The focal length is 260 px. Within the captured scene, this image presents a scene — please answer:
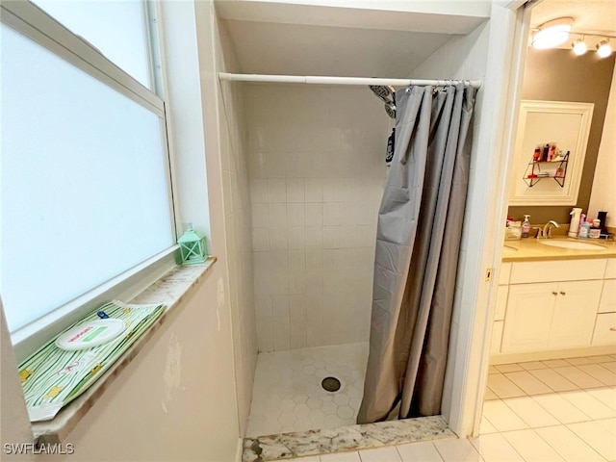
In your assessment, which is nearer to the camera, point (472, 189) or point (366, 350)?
point (472, 189)

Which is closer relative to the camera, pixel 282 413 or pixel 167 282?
pixel 167 282

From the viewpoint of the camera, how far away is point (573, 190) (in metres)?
2.16

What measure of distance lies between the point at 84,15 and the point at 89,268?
539 millimetres

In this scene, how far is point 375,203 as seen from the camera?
2.12 meters

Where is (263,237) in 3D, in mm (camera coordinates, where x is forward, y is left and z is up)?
(2039, 351, -49)

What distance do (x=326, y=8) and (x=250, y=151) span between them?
106 centimetres

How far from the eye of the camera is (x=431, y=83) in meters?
1.16

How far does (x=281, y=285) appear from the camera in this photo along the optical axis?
2123 millimetres

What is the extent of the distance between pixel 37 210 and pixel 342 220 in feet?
6.01

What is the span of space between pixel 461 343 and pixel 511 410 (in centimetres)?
73

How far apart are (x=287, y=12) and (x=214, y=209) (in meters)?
0.85

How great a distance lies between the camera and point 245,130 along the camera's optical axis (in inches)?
71.5

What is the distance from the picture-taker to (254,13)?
3.44 feet

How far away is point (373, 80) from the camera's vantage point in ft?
3.77

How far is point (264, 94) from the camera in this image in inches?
73.2

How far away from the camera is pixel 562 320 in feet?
6.13

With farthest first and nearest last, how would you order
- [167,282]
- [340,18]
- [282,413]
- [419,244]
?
[282,413]
[419,244]
[340,18]
[167,282]

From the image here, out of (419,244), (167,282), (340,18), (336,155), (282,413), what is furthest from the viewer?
(336,155)

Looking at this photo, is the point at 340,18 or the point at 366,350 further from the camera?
the point at 366,350

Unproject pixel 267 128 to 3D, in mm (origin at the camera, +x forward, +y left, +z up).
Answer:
(1903, 299, 750)

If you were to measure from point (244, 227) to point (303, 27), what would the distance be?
1092 millimetres

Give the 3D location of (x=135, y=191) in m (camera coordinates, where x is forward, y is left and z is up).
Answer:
(0.70, 0.46, 0.11)
